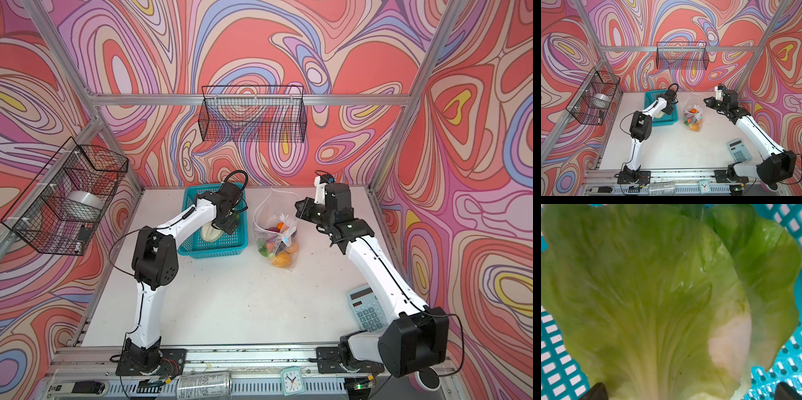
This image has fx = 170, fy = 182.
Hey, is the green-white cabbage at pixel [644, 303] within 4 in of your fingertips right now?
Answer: Yes
